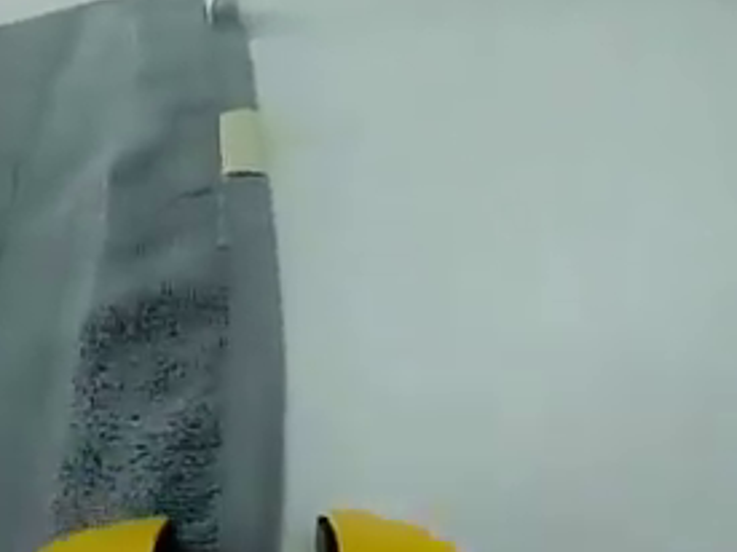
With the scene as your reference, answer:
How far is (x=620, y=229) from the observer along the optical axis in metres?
0.185

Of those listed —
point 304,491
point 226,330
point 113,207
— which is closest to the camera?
point 304,491

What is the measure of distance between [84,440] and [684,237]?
0.206 m

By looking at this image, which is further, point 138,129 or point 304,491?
point 138,129

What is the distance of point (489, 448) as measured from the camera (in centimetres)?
13.8

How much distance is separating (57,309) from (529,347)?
0.465ft

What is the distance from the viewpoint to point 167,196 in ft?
0.617

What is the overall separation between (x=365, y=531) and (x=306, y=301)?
3.04 inches

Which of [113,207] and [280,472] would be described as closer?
[280,472]

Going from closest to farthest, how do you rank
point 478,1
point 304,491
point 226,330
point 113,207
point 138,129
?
point 304,491, point 226,330, point 113,207, point 138,129, point 478,1

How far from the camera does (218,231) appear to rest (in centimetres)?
17.9

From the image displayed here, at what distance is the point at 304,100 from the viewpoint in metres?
0.226

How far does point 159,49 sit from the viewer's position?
25.6cm

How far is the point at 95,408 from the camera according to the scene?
0.137m

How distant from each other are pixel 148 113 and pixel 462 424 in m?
0.177

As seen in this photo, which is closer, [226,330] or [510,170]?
[226,330]

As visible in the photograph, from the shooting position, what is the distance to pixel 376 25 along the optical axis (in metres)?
0.269

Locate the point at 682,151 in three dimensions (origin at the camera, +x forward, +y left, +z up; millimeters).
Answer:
(215, -139, 51)

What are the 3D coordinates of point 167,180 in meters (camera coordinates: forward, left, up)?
(0.193, 0.071, 0.035)

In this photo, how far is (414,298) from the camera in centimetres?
16.5

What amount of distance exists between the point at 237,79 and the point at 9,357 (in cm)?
15.4

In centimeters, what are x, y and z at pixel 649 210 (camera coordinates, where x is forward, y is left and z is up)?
(19.2, -10.6, 2.3)

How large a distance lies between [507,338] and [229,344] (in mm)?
78
